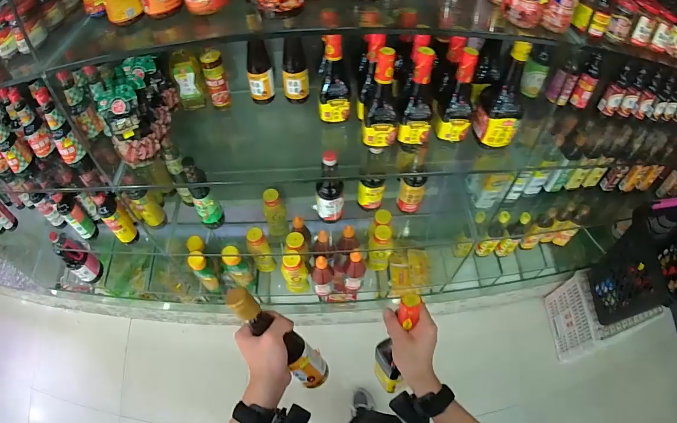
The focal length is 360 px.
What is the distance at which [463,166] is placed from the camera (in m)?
0.88

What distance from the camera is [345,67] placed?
0.76m

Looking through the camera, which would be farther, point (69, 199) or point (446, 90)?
point (69, 199)

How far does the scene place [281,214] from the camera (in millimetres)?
1217

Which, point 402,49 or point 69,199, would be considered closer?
point 402,49

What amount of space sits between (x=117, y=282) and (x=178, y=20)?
1255 millimetres

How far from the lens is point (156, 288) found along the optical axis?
51.30 inches

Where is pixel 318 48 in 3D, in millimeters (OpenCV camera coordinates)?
(-41, -353, 729)

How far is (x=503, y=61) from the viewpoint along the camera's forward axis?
0.67m

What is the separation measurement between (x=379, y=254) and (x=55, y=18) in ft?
3.58

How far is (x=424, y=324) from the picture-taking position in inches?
18.92

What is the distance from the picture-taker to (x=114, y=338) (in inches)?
52.78

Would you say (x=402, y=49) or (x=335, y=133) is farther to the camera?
(x=335, y=133)

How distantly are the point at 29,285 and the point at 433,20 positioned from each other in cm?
185.1

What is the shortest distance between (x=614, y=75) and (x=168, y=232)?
1.31 meters

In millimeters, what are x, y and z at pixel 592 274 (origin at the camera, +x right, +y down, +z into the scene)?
(1096, 305, 1273)

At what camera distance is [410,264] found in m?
1.41

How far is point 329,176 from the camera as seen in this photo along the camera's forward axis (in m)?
0.86

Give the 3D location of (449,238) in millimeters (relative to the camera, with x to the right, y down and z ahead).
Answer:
(410, 106, 1293)

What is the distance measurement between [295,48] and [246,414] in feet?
2.21

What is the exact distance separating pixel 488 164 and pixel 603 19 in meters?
0.49
